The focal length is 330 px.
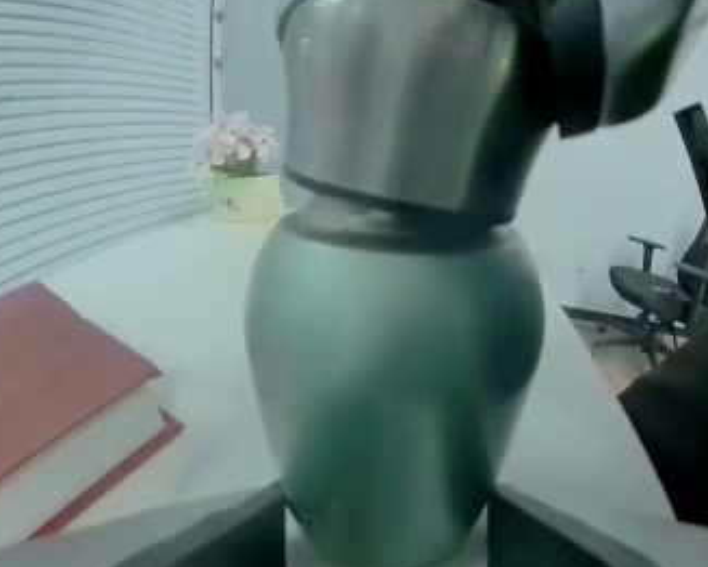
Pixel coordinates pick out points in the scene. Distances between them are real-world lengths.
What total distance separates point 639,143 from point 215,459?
231.3cm

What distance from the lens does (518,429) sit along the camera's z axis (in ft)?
0.453

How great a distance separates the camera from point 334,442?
6.2 centimetres

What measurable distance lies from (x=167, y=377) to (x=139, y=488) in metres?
0.081

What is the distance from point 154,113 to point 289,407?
2.250ft

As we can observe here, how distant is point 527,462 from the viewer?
0.119 m

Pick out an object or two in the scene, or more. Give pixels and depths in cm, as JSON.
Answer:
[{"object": "steel lid", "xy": [399, 85], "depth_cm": 4.5}]

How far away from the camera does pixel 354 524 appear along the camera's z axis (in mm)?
70

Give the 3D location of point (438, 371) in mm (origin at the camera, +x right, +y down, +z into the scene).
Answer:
(15, 15, 54)

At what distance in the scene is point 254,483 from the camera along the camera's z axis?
11.9 cm

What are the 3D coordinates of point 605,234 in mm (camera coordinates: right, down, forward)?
(1530, -349, 1696)

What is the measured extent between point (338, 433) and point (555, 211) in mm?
2101

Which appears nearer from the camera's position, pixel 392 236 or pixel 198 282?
pixel 392 236

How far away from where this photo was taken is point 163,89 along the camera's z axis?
0.545m

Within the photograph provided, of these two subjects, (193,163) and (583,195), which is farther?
(583,195)

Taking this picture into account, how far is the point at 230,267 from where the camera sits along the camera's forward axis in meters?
0.379

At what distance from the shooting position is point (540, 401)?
0.510 feet
